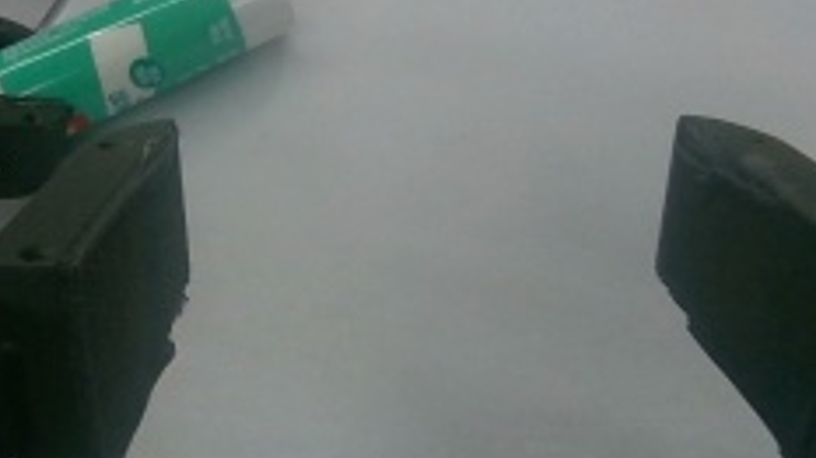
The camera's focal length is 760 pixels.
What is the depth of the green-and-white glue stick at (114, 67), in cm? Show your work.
True size ~ 2.4 cm
Opposite edges: (90, 13), (129, 102)
Size in the image = sqrt((129 - 90)**2 + (102 - 13)**2) = 97 px
Depth = focal length * true size / size in the image = 760 * 2.4 / 97 = 18.8 cm
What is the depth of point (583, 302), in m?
0.161
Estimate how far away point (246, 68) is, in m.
0.205
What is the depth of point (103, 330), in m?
0.074
